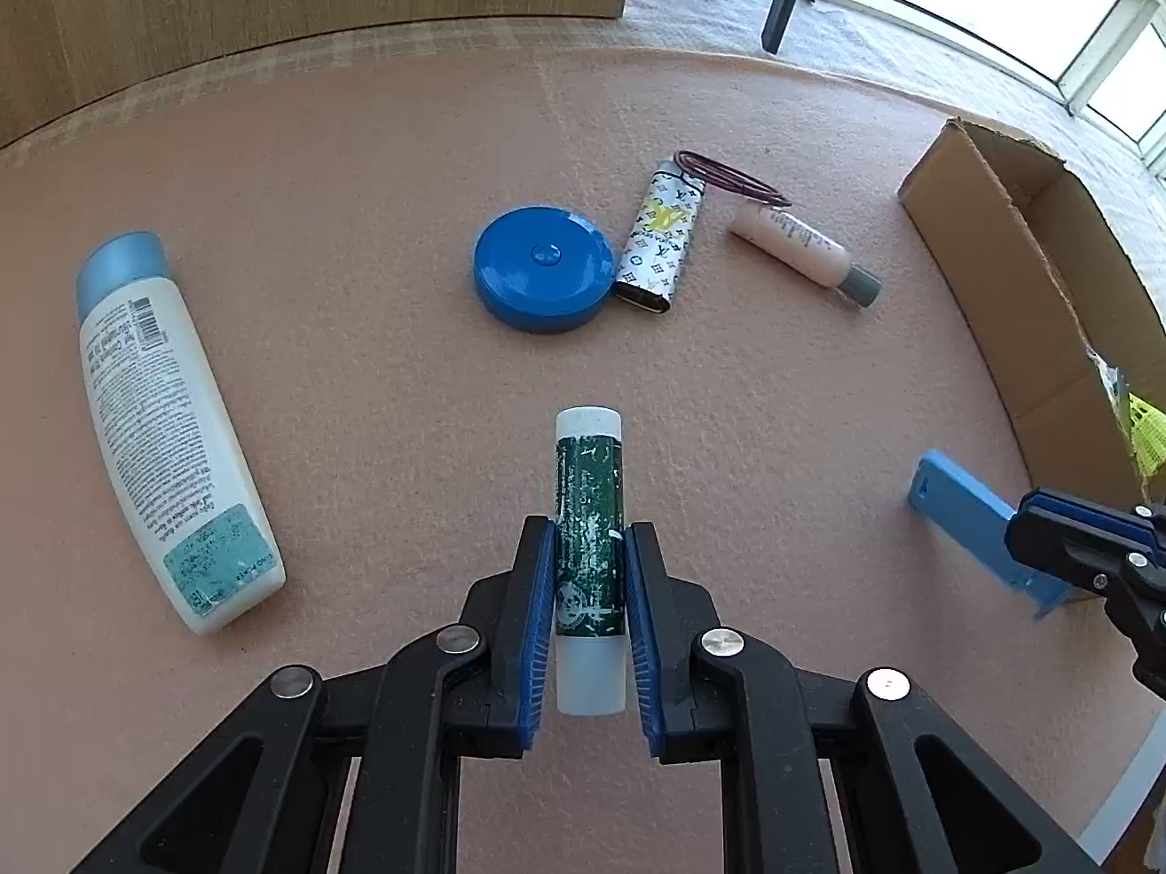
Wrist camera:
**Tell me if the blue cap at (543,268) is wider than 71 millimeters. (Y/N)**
N.

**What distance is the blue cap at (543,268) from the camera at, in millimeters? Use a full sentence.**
Judging by eye, the blue cap at (543,268) is 184 millimeters from the camera.

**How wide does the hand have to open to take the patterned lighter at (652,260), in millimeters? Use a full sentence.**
Measured across, the patterned lighter at (652,260) comes to 22 millimeters.

